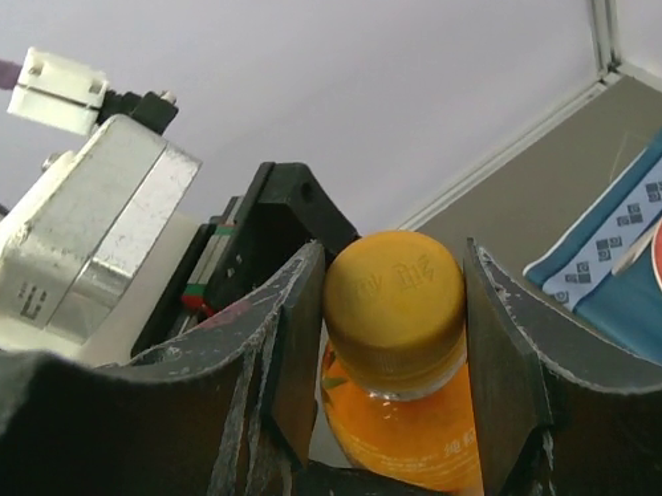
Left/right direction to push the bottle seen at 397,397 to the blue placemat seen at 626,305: right.
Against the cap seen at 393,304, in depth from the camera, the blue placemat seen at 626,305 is farther.
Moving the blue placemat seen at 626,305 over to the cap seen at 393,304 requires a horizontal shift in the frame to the left.
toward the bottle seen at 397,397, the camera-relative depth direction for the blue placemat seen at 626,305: closer
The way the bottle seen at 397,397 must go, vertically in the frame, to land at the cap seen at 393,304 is up.
